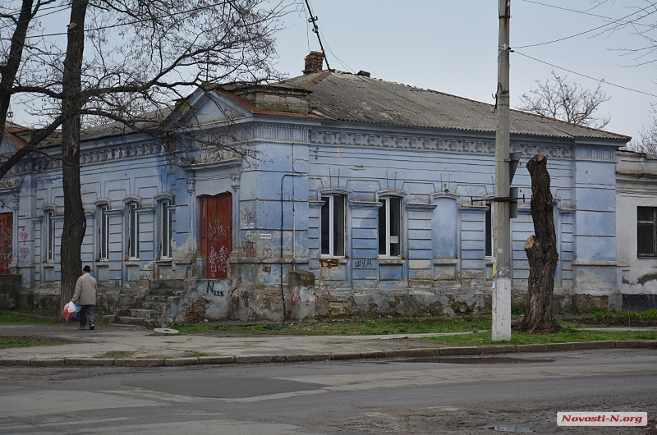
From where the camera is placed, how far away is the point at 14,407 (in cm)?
1050

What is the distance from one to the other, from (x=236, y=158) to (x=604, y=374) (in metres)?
12.9

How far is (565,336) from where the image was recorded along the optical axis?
21.0m

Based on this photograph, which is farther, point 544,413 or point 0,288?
point 0,288

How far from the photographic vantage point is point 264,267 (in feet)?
79.6

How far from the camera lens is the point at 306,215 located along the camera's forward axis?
2497 cm

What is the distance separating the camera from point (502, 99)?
19.2 m

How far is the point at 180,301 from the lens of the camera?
24.2 metres

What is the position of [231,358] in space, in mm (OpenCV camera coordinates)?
(-1660, 2402, 16562)

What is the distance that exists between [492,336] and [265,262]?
6915mm

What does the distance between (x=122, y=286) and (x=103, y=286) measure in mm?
1073

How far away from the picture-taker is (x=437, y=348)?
1841 cm

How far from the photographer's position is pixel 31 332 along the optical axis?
2216cm

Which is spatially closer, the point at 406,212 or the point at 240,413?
the point at 240,413

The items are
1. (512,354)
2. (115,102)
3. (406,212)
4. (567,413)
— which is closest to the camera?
(567,413)

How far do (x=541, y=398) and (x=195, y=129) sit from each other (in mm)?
16620

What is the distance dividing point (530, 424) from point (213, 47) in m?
15.8

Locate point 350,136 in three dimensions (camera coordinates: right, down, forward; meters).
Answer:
(0.58, -2.16, 25.98)

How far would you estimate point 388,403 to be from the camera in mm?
11023

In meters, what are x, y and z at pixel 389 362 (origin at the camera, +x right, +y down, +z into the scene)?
(1.06, 2.50, 16.75)

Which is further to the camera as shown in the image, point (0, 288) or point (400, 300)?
point (0, 288)

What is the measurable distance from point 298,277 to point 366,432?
15.3 meters

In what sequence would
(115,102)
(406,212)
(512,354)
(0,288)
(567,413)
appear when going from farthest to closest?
1. (0,288)
2. (406,212)
3. (115,102)
4. (512,354)
5. (567,413)
